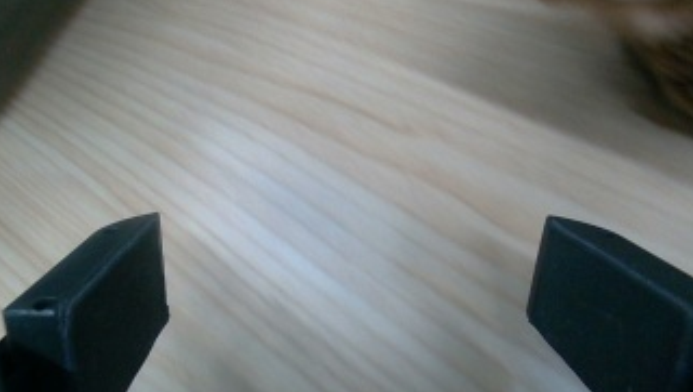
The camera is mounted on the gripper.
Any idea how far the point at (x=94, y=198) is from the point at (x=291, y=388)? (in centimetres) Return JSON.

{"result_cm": 8.7}

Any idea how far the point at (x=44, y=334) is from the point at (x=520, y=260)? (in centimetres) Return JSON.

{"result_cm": 11.3}

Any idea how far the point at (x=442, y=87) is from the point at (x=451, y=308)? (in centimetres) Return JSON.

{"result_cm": 8.4}

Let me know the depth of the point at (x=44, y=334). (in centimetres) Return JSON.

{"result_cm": 5.7}

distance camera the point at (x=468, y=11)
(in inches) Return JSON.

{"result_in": 7.9}

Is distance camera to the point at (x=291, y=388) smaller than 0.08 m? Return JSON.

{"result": false}

